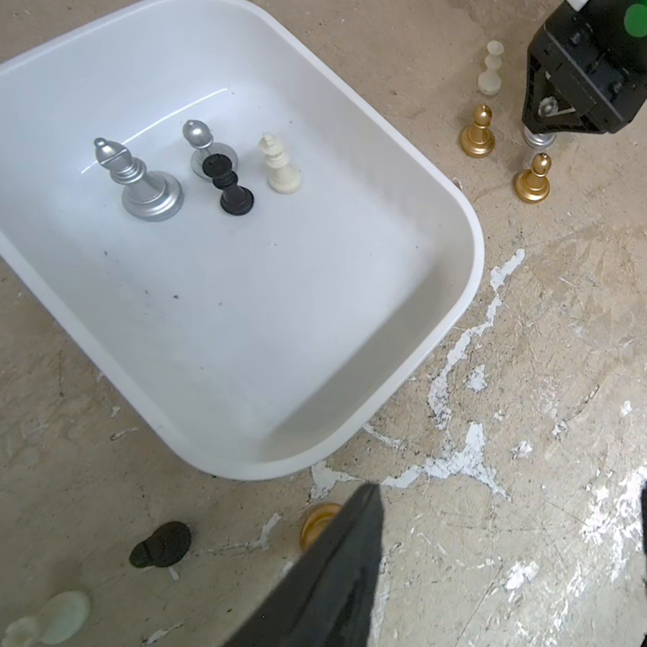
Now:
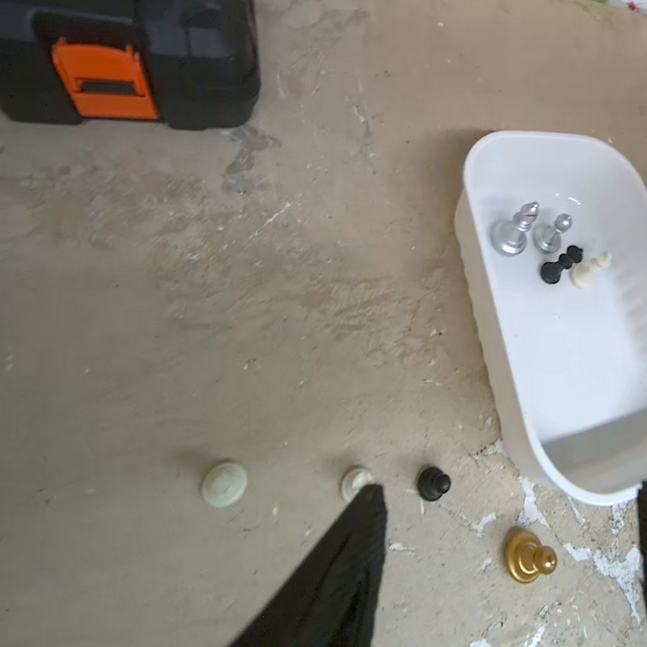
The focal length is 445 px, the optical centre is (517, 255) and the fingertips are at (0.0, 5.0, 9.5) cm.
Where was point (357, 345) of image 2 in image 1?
out of view
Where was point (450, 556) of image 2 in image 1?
[235, 595]
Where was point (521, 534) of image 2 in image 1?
[315, 512]
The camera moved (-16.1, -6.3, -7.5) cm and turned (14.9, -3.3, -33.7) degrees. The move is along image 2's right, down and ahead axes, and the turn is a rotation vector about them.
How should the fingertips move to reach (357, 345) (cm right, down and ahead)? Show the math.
In image 1: out of view, so can't triangulate
Depth by eye ≈ 29.1 cm
Right of the camera ≈ -10.5 cm
Down from the camera ≈ 5.5 cm
From the fingertips = (right, down, depth) − fingertips = (-10.5, 5.5, 29.1) − (0.0, 5.0, 9.5) = (-10.5, 0.5, 19.6) cm
Between the fingers? no
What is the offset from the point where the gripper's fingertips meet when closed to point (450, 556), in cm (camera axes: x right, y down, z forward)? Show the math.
In image 1: (235, 595)
Lens distortion: small
Without the rotation = (235, 595) rotated by (-14.9, 3.3, 33.7) degrees = (22, 524)
Disparity in x = 22 − 450 = -428 px
Pixels from centre = 22 − 517 = -495 px
Depth = (focal length × move right − pixels from centre × move ahead) / disparity = (445 × (-16.1) − (-495) × (-7.5)) / (-428) = (-7164.5 − 3712.5) / (-428) = -10877 / (-428) = 25.4 cm
Right of the camera ≈ -3.9 cm
Down from the camera ≈ 16.1 cm
From the fingertips = (right, down, depth) − fingertips = (-3.9, 16.1, 25.4) − (0.0, 5.0, 9.5) = (-3.9, 11.1, 15.9) cm
Between the fingers? no
